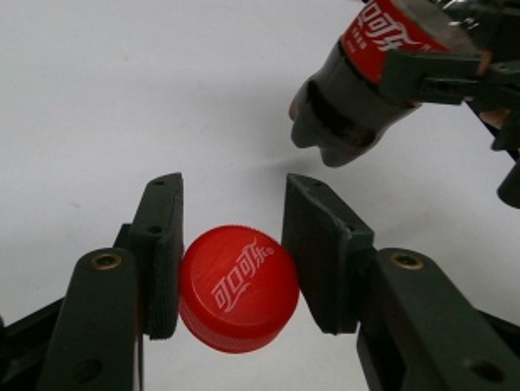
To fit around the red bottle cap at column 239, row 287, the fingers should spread 30 mm.
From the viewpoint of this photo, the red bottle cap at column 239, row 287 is 88 mm away.
